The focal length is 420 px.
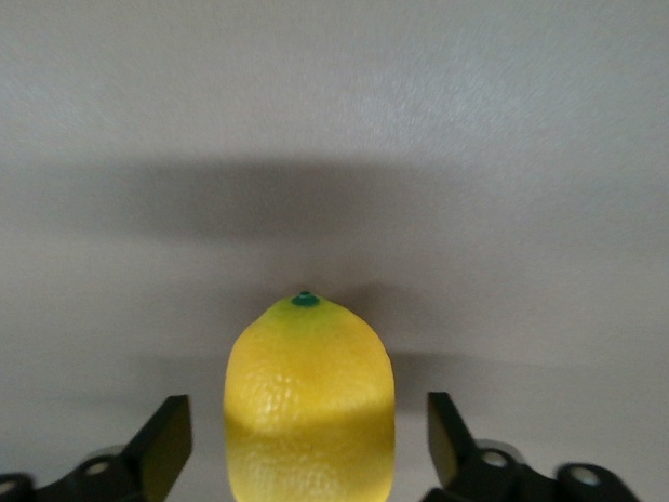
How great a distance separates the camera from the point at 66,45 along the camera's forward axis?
0.492 feet

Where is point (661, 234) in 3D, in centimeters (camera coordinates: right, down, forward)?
(12.1, -0.6, 15.2)

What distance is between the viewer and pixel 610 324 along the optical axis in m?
0.162

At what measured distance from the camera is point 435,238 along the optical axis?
15.8 cm

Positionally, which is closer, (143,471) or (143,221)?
(143,471)

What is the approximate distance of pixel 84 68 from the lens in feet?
0.497

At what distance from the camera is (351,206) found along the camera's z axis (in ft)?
0.517

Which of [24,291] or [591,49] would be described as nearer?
[591,49]

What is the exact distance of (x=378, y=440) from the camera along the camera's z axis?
0.126 meters

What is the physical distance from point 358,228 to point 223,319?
0.220 ft

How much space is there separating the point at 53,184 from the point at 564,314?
0.678 ft

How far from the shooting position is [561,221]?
0.154 meters

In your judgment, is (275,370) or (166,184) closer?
(275,370)

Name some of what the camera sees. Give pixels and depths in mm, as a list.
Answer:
- lemon (309, 406): 118 mm

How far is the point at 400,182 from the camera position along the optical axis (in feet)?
0.506

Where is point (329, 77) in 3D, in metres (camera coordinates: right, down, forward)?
(-0.002, -0.061, 0.147)

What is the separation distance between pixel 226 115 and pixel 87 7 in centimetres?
6.1

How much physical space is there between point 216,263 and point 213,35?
83mm
